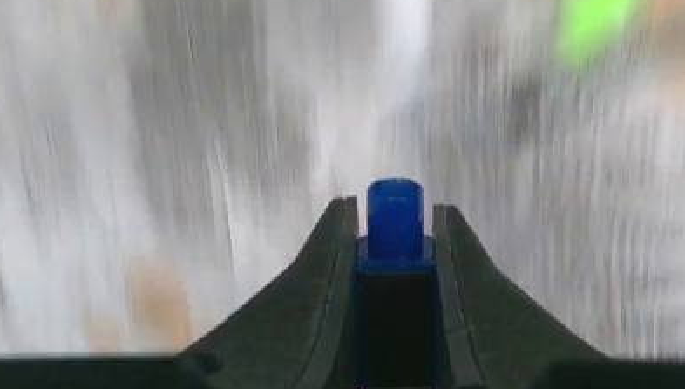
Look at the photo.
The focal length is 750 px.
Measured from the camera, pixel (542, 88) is 9 inches away.
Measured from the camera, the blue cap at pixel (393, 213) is 5 inches away.
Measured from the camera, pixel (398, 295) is 4 inches away.
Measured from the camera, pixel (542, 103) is 10 inches away.
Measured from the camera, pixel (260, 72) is 11 inches away.
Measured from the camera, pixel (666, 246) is 9 inches away.
